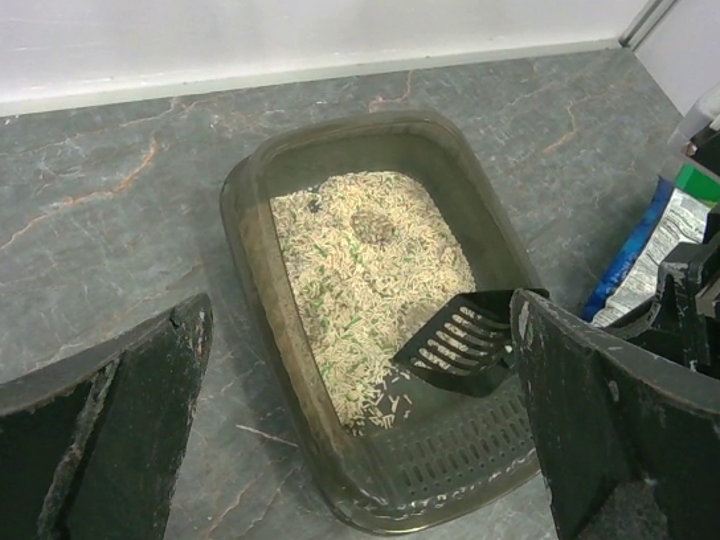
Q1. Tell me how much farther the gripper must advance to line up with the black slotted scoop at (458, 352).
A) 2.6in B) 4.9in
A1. B) 4.9in

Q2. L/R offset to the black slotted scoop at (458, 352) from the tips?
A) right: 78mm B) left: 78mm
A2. A) right: 78mm

